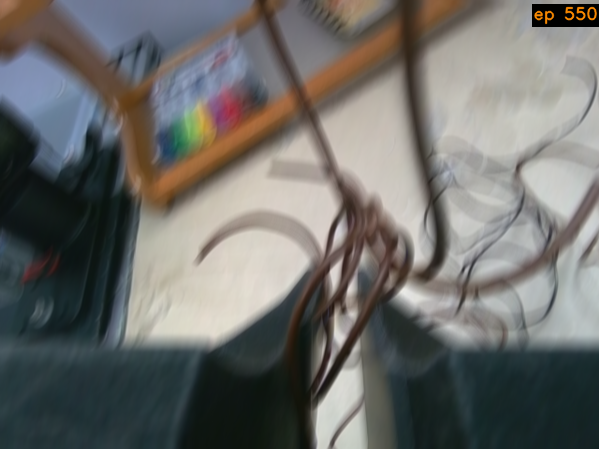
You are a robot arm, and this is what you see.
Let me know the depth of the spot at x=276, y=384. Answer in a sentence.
Its depth is about 57 mm.
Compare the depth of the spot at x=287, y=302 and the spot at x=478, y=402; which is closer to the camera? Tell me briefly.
the spot at x=478, y=402
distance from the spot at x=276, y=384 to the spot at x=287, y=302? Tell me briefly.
roughly 51 mm
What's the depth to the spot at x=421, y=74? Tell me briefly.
307 mm, roughly.
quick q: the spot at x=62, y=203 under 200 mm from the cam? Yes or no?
no
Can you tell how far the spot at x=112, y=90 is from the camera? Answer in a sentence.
It's roughly 392 mm from the lens.
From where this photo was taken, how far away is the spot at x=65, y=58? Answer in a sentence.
It's 347 mm away.
